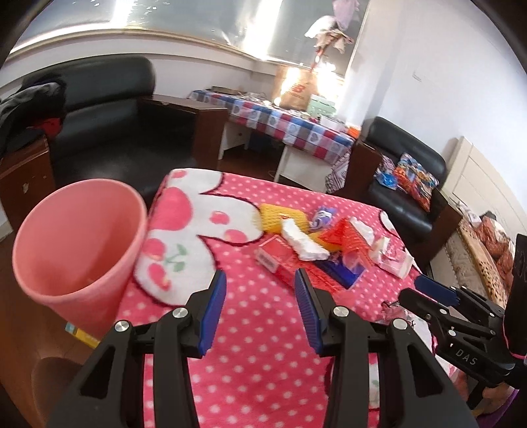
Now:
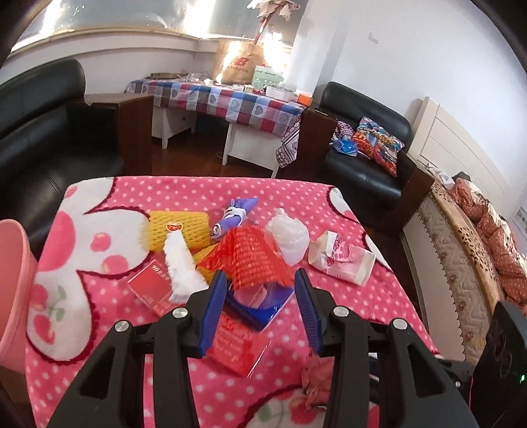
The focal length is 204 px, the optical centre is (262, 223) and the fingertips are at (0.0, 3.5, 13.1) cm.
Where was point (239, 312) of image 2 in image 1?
[334, 277]
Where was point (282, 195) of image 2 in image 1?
[349, 210]
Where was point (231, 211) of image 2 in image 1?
[322, 213]
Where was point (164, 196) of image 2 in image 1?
[267, 195]
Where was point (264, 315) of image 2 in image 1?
[351, 279]
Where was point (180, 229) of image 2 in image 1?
[291, 219]
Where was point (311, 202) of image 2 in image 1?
[368, 218]
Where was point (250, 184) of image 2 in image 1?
[328, 198]
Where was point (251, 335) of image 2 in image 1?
[344, 289]
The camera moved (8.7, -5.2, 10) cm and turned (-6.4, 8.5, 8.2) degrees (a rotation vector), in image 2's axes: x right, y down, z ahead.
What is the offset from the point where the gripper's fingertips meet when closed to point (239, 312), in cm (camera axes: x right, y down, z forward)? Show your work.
Match in image 1: (334, 277)
Lens distortion: small
With the camera's turn undone = (334, 277) rotated by (6.4, -8.5, -8.2) degrees = (305, 244)
Disparity in y = 244 - 312 = -68 px
Pixels from centre = 244 - 223 = 21 px
Depth = (focal length * move down - pixels from centre * move ahead) / disparity = (204 * (-5.2) - 21 * 10) / (-68) = (-1060.8 - 210) / (-68) = -1270.8 / (-68) = 18.7 cm
Right of the camera: about -2.2 cm
Down from the camera: about 8.8 cm
Offset = (right, down, depth) - fingertips = (-2.2, 8.8, 18.7) - (0.0, 3.5, 13.1) = (-2.2, 5.3, 5.6) cm
Between the fingers? no
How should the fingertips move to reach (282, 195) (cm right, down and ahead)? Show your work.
Match in image 1: (349, 210)
Lens distortion: too large to triangulate
Depth: about 34.3 cm
Right of the camera: about 3.5 cm
Down from the camera: about -4.8 cm
Offset = (right, down, depth) - fingertips = (3.5, -4.8, 34.3) - (0.0, 3.5, 13.1) = (3.5, -8.3, 21.2) cm
Between the fingers? no
